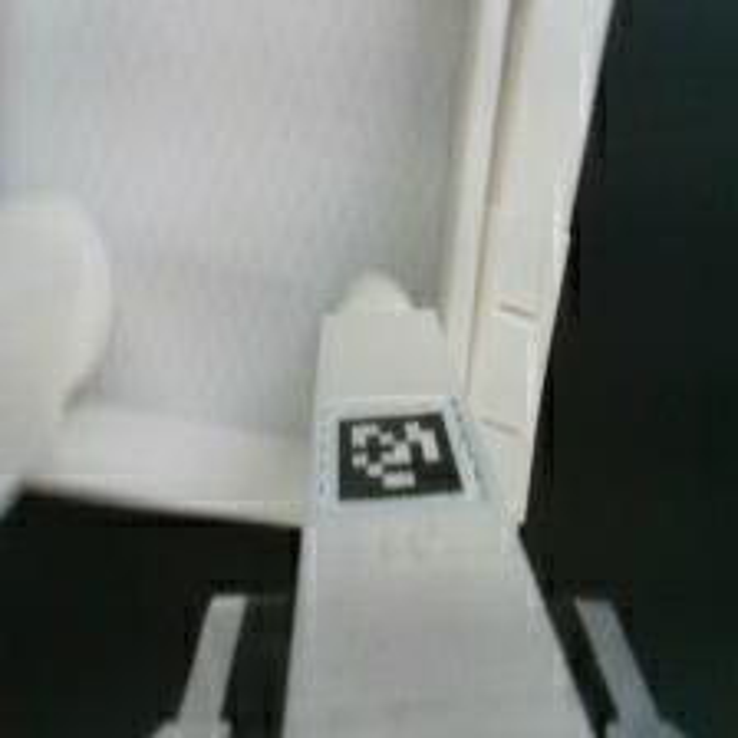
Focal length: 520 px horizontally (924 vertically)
the depth at the surface at (100, 84)? Round it. Say it as you would aloud.
sixteen centimetres

the depth at the surface at (588, 34)? Round it. Say it as you would aloud.
fourteen centimetres

the depth at the surface at (525, 113)? Round it. Say it as you would aloud.
fourteen centimetres

the depth at the surface at (703, 565)? Round it. Say it as you would aloud.
nineteen centimetres

the depth at the surface at (186, 406)? Round it. Say it as you would aloud.
eighteen centimetres

